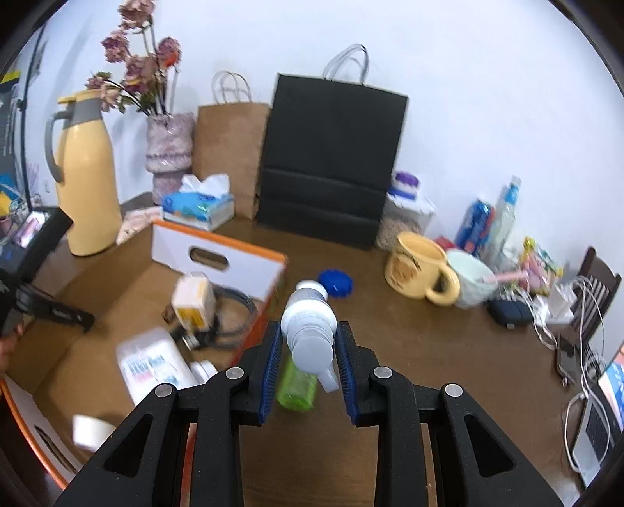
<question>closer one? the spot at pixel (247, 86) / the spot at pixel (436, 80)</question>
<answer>The spot at pixel (436, 80)</answer>
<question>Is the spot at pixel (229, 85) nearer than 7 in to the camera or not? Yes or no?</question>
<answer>No</answer>
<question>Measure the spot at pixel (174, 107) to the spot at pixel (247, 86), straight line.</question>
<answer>8.7 in</answer>
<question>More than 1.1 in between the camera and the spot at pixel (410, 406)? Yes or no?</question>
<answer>Yes</answer>
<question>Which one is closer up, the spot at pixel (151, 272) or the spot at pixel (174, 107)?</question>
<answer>The spot at pixel (151, 272)</answer>
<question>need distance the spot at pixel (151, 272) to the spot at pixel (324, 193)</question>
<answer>13.3 in</answer>
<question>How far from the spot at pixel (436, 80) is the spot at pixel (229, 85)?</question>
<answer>19.0 in</answer>
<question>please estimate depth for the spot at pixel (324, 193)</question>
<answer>17.5 in</answer>
